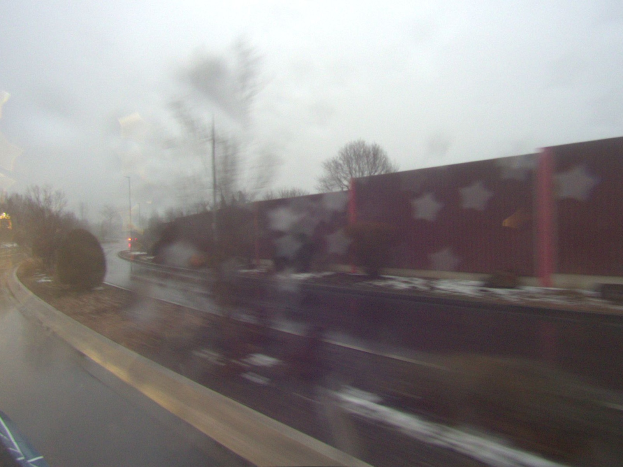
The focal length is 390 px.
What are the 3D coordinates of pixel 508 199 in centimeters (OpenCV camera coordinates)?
(506, -84, 997)

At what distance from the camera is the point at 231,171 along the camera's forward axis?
4.44 meters

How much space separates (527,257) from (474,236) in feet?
4.47

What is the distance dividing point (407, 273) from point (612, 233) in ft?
17.3

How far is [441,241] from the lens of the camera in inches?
444

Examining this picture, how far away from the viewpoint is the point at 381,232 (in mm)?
11072

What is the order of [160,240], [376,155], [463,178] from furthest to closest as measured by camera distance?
[376,155] → [160,240] → [463,178]

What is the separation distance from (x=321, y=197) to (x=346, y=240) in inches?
144

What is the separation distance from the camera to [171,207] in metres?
4.44

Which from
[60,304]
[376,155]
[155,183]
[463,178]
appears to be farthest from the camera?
[376,155]

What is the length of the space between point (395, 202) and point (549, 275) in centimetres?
467

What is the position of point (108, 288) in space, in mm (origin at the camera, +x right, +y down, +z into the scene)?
(-5833, 1546, 11206)

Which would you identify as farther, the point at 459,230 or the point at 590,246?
the point at 459,230

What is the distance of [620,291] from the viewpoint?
23.5 feet

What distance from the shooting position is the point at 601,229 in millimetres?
8696

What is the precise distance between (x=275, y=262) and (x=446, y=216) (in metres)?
7.60

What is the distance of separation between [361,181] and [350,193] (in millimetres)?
634

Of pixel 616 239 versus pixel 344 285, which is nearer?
pixel 616 239

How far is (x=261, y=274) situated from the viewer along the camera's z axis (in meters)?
4.66

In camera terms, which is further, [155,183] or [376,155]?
[376,155]

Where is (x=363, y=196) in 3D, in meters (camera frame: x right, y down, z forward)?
(1.77, -1.22, 13.10)

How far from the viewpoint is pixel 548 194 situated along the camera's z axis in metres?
9.41

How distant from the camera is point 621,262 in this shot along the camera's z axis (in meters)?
8.49
